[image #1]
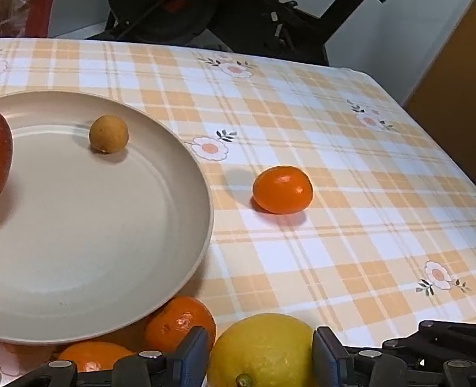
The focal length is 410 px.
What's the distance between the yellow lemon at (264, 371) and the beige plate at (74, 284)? Around 4.7 inches.
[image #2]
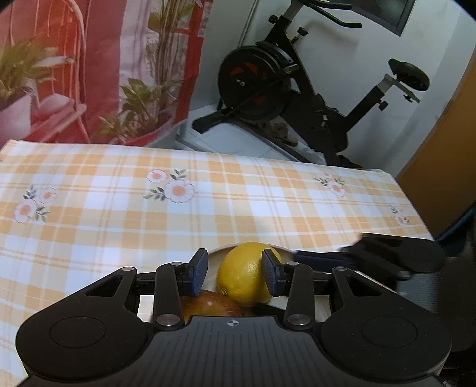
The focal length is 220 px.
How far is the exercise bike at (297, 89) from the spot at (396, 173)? Around 30.9 inches.
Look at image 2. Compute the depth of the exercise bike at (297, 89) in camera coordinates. Around 41.6 inches.
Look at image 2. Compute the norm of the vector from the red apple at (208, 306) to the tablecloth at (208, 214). Around 5.5 inches.
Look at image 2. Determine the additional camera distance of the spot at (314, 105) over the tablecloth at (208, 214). Around 28.6 inches.
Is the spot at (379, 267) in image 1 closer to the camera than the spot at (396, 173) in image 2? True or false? True.
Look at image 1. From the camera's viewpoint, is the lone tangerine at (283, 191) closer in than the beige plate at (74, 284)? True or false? False.
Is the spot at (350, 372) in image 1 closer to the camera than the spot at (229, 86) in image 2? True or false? True.
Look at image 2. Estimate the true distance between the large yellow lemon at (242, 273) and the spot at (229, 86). Around 50.6 inches.
